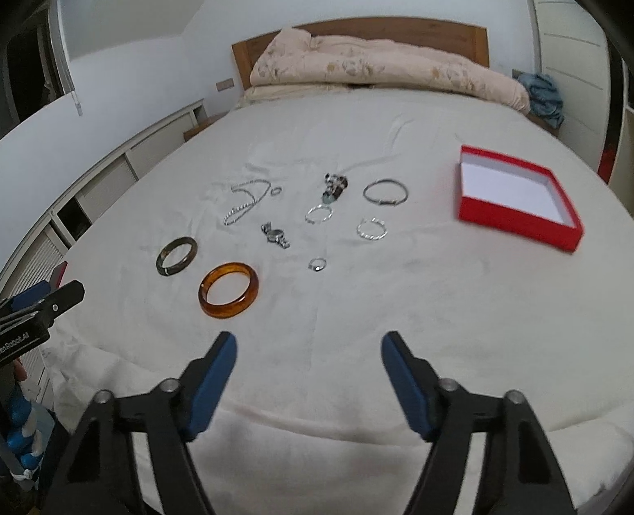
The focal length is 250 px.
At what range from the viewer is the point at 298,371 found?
0.701ft

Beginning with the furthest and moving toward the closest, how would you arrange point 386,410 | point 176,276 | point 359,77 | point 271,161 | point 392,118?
point 359,77, point 392,118, point 271,161, point 176,276, point 386,410

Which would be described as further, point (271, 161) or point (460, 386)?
point (271, 161)

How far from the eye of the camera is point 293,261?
0.31m

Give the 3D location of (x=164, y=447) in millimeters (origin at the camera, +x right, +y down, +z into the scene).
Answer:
(-39, 49, 42)

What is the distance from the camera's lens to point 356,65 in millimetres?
1020

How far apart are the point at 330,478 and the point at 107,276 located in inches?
20.10

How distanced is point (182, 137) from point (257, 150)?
4.765 feet

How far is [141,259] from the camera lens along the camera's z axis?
38.5 centimetres

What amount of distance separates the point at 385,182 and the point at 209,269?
31.8 cm

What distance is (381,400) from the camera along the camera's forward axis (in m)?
0.18

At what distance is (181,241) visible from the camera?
1.277 ft

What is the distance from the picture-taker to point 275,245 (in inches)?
13.46

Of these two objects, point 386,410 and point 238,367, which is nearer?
point 386,410

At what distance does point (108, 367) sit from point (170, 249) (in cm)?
22.5

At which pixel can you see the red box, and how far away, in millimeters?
(517, 201), 323 millimeters

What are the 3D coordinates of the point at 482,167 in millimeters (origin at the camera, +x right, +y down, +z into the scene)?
(325, -179, 393)

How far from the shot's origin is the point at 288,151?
1.928 ft
